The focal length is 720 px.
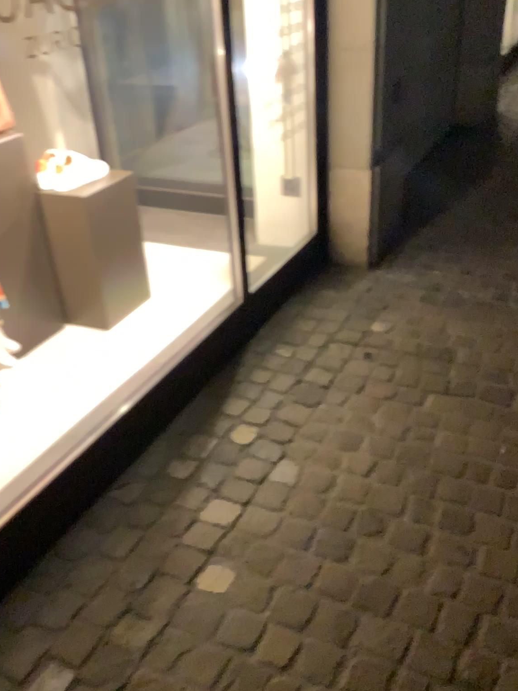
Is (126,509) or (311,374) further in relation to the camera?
(311,374)

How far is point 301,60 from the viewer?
2.83 metres

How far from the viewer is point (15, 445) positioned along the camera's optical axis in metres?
2.04

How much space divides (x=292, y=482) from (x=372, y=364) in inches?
26.3

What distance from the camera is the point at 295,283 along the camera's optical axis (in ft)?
9.91

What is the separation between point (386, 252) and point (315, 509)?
5.57 ft

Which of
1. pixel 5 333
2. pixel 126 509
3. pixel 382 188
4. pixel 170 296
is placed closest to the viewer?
pixel 126 509

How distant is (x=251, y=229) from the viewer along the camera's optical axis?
2861 mm

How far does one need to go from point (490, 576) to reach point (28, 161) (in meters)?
1.90

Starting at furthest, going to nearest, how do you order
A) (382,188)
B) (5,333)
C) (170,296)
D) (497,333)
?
(382,188) > (170,296) > (497,333) > (5,333)

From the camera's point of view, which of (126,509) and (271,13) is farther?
(271,13)

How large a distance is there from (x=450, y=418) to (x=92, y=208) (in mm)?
1371

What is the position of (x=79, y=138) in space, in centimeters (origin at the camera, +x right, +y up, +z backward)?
(-89, 103, -361)

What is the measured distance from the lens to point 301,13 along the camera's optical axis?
107 inches

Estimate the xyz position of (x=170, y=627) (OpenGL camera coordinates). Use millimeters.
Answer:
(-192, -611, -1563)

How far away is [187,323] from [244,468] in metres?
0.73

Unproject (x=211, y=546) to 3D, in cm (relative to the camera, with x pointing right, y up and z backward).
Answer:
(-12, -49, -177)

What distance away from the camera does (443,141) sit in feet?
16.0

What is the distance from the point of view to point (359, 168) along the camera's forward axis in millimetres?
2969

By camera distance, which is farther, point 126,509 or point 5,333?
point 5,333

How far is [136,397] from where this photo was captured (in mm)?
2074

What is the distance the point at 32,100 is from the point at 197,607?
269 centimetres

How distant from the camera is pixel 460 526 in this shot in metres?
1.80
